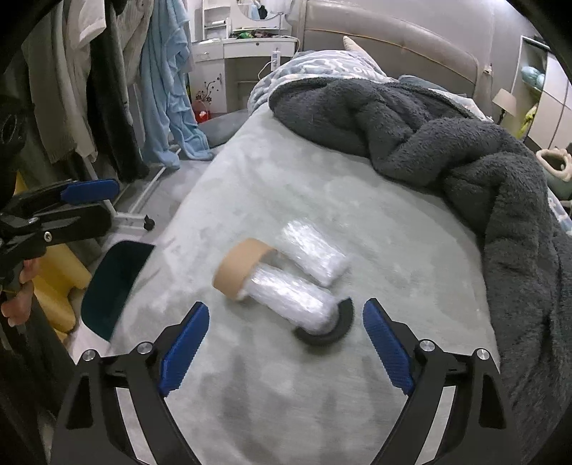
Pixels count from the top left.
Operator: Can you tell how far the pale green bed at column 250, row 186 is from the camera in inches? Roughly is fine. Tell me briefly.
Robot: 11 inches or so.
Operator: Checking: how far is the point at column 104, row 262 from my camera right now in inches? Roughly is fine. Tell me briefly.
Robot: It's about 15 inches away.
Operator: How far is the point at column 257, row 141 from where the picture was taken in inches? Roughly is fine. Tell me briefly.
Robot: Somewhere near 14 inches.
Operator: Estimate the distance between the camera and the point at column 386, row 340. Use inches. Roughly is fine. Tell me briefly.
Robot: It's 3 inches away.
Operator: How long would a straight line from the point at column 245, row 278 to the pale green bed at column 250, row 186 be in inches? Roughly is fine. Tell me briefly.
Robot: Just about 6 inches.
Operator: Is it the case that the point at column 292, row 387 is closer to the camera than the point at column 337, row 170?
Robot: Yes.
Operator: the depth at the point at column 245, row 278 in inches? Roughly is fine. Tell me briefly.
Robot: The depth is 6 inches.
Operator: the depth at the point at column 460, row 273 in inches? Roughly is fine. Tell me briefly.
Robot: 8 inches from the camera.
